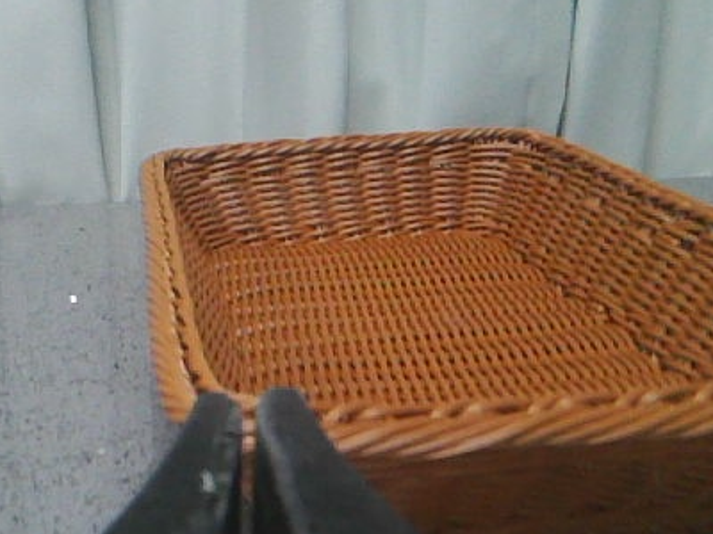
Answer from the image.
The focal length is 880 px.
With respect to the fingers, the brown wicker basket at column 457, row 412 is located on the right.
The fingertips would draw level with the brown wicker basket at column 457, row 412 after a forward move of 89mm.
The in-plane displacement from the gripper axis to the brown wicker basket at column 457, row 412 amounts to 54mm to the right and 41mm down.
